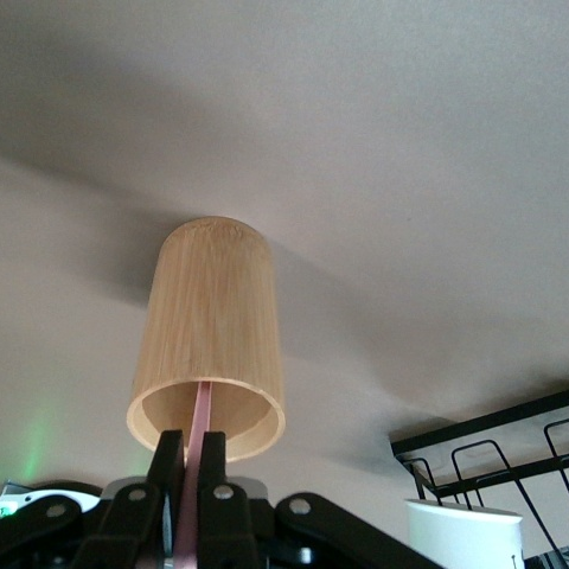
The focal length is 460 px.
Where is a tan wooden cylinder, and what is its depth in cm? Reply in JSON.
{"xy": [211, 331], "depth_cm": 23.8}
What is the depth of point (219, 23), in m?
0.216
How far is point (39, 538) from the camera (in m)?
0.099
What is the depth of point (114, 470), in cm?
54.7
